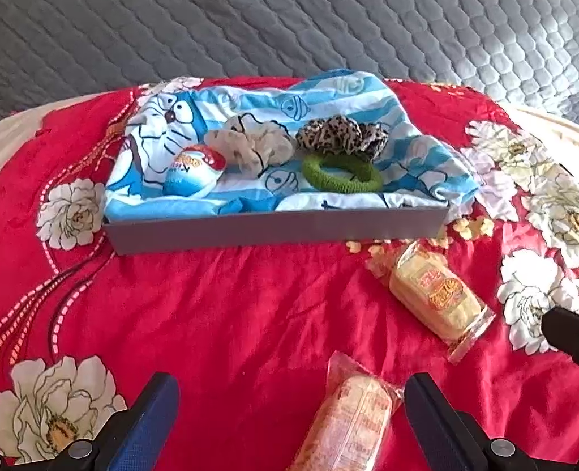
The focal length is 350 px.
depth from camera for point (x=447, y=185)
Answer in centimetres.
27.4 centimetres
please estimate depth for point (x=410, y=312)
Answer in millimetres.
248 millimetres
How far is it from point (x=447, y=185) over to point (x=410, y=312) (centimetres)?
11.3 centimetres
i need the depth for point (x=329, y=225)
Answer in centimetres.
28.6 centimetres
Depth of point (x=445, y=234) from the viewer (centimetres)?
30.8 centimetres
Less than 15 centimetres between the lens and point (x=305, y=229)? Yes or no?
no
